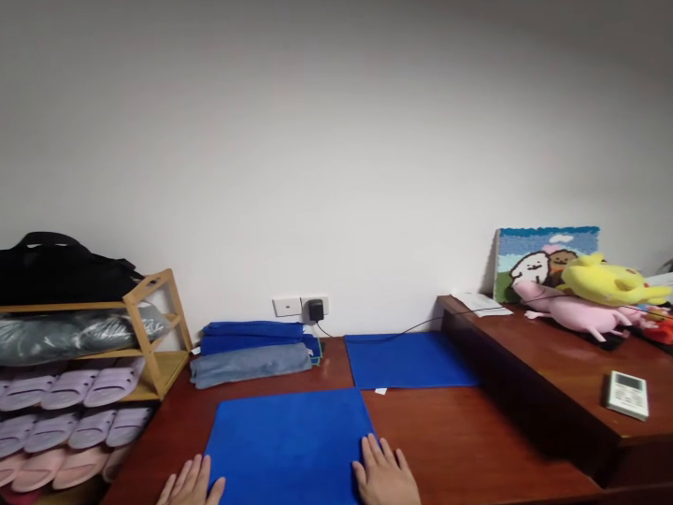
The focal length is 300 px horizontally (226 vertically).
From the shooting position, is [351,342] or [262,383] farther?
[351,342]

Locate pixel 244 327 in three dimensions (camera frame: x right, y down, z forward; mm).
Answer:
(-278, 300, 877)

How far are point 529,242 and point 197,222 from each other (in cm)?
99.9

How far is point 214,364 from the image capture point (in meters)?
0.793

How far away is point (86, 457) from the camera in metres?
0.847

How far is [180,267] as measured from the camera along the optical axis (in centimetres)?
85.6

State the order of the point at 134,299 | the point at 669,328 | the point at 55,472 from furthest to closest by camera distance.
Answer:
the point at 55,472 → the point at 669,328 → the point at 134,299

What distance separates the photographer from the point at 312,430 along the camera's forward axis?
0.597 m

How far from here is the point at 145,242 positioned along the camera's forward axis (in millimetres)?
836

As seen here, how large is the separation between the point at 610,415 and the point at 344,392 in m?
0.504

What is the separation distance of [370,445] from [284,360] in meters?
0.361

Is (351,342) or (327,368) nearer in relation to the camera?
(327,368)

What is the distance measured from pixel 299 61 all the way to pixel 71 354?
1.152 meters

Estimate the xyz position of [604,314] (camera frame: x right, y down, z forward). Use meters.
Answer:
(0.644, 0.202, 0.740)

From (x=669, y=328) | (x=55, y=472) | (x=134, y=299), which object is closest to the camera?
(x=134, y=299)

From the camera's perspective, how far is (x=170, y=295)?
0.860 m

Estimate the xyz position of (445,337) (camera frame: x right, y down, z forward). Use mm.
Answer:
(367, 383, 1009)

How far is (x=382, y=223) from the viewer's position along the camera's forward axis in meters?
1.025

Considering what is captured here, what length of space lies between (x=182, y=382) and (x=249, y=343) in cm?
21.6

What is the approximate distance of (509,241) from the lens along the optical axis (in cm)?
94.9

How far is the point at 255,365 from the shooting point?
31.74 inches

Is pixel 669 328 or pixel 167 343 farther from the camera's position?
pixel 167 343

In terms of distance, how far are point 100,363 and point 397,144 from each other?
4.444 feet
